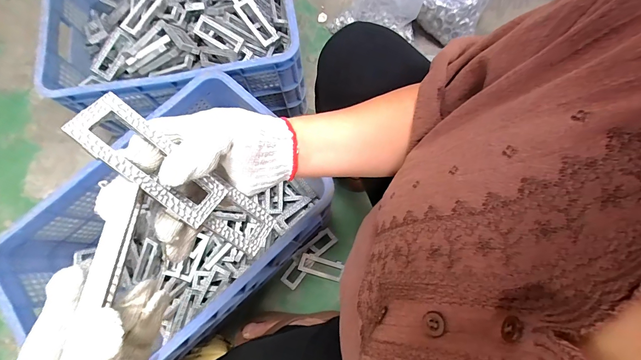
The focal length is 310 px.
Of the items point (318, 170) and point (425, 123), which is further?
point (318, 170)

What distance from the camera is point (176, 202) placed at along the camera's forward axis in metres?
0.243

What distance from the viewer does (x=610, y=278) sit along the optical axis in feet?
0.437

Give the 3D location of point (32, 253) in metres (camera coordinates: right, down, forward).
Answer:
(-0.541, 0.137, 0.587)

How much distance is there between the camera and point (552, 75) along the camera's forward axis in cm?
18.0

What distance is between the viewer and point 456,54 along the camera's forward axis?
295mm

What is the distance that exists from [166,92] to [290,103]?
0.276m

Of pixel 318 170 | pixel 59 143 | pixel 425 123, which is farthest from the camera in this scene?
pixel 59 143

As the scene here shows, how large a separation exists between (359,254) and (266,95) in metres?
0.501

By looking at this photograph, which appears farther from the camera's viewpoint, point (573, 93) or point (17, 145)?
point (17, 145)

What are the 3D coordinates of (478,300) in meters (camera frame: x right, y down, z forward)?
(0.086, 0.066, 0.171)

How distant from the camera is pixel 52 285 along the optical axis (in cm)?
20.3

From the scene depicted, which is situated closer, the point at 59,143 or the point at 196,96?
the point at 196,96

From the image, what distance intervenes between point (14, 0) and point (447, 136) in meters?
1.417

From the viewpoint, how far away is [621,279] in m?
0.129

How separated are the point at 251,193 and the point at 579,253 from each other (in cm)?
23.6

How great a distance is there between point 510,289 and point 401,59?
1.011 feet

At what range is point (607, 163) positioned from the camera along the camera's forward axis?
0.142 metres

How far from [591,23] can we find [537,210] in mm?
100

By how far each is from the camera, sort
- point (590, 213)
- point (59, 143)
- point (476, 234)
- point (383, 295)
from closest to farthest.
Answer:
point (590, 213) < point (476, 234) < point (383, 295) < point (59, 143)

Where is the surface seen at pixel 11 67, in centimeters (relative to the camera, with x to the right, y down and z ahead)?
(-92.7, -33.9, 93.6)

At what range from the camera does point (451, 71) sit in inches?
10.84

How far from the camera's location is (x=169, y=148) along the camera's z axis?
0.802ft
